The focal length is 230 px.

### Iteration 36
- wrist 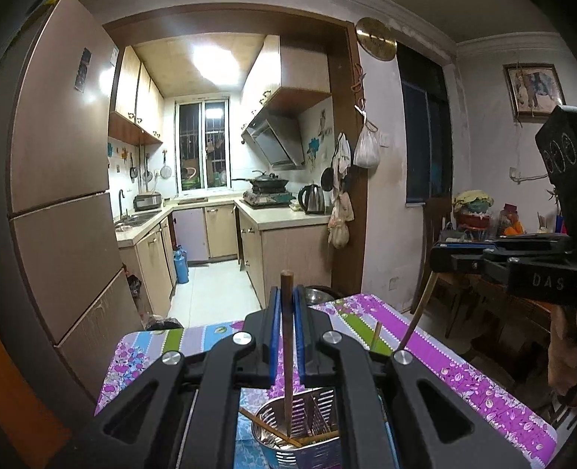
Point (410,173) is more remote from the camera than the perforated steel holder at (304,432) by 1.20 m.
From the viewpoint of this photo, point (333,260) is 1.62 m away.
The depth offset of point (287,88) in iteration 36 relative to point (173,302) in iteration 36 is -0.63 m.
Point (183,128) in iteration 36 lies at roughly 2.76 m from the camera.

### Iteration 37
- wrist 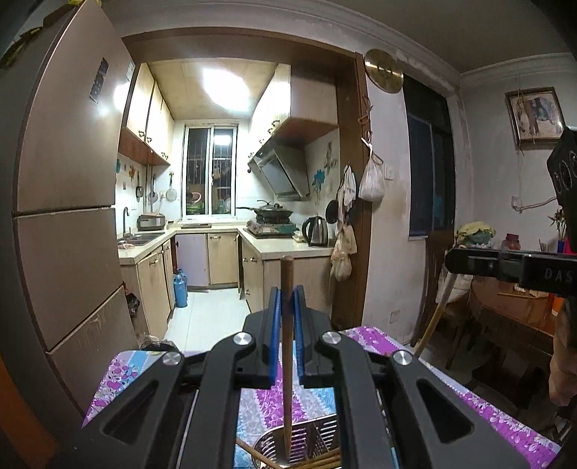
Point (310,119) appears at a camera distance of 1.39 m.
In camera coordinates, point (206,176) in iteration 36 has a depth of 3.08 m.
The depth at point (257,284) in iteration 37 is 1.62 m.

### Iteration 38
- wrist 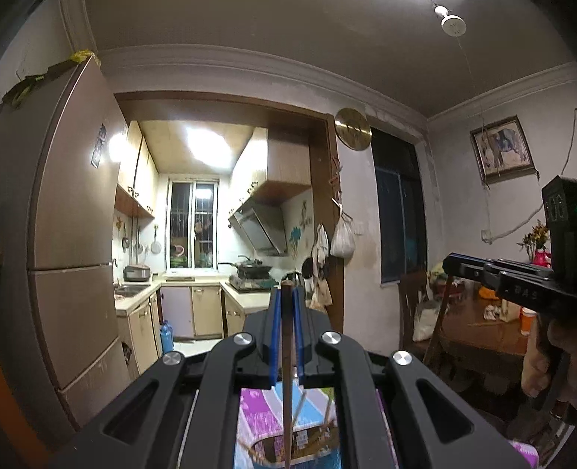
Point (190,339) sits 2.55 m from the camera.
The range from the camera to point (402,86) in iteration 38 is 1.52 m.
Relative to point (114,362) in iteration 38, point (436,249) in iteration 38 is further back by 1.32 m.
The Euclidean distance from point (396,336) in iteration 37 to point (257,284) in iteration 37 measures 1.16 m.
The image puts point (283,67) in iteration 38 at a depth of 1.36 m.
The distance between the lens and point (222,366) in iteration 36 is 0.06 m.
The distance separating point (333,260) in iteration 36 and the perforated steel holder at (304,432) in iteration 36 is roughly 1.41 m.
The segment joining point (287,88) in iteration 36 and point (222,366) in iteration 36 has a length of 1.56 m.
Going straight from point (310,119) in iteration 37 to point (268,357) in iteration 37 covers 1.56 m.
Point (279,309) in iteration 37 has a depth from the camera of 0.10 m.
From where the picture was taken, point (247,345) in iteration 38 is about 0.07 m away.
